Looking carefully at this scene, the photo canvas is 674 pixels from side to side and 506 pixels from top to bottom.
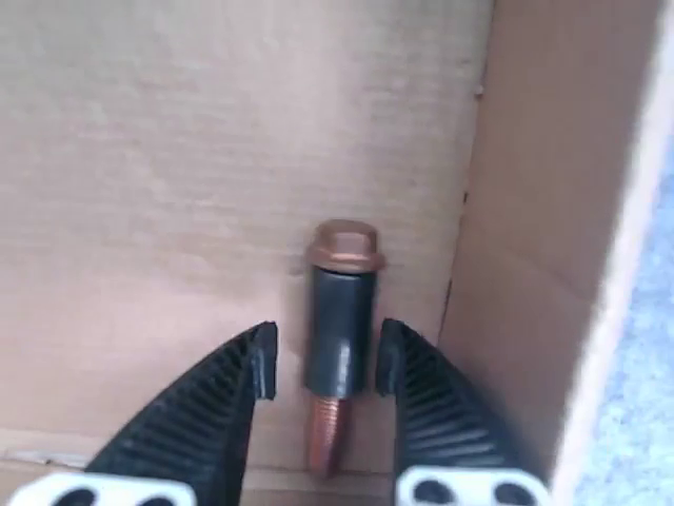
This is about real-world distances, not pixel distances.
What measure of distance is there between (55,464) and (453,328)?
0.13 metres

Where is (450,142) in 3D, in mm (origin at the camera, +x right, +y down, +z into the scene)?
(29, -30, 130)

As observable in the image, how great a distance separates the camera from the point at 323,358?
135 mm

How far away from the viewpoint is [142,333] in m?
0.14

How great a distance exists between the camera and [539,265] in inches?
3.55

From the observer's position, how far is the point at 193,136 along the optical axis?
0.427ft

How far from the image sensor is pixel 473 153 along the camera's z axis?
0.427 feet

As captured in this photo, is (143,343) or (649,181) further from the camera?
(143,343)

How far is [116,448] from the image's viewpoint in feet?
0.27

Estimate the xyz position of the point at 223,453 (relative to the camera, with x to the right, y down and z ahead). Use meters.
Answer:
(-0.021, 0.036, 0.085)

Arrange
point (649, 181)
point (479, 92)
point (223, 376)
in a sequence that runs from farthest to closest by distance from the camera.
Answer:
point (479, 92) > point (223, 376) > point (649, 181)

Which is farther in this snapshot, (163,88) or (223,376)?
(163,88)

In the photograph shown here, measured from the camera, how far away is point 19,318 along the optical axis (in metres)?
0.14

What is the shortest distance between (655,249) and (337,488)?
118 mm

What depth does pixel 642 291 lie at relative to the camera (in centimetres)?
13.8

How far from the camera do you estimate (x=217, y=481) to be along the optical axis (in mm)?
81

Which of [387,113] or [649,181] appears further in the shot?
[387,113]

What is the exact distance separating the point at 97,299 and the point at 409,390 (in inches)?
3.85

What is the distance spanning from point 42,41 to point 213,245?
6.9 centimetres

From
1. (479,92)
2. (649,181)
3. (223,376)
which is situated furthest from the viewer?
(479,92)

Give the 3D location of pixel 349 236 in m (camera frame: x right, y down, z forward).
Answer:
(0.001, -0.004, 0.128)

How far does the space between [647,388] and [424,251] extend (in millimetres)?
81

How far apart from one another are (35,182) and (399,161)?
0.10 metres
